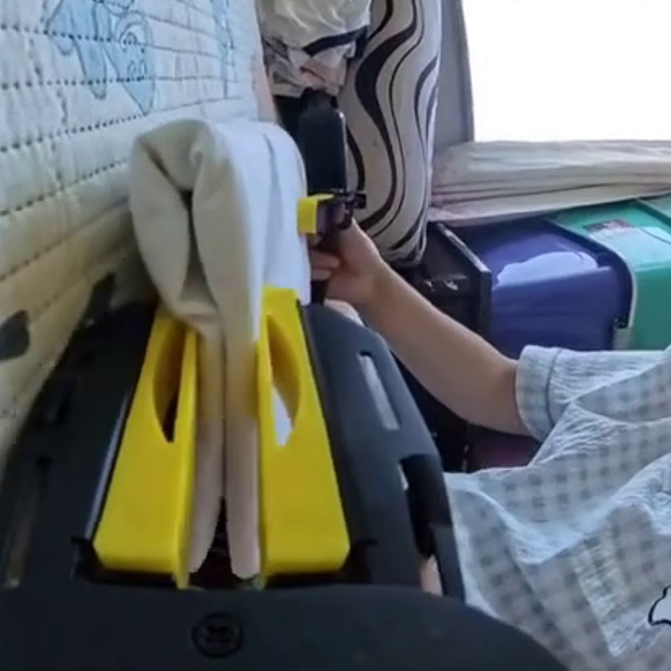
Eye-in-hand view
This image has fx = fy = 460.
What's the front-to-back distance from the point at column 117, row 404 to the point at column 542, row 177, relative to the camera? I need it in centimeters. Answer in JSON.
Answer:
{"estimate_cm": 108}
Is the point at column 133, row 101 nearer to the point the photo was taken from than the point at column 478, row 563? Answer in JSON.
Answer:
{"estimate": true}
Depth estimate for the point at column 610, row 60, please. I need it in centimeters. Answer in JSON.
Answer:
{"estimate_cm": 135}
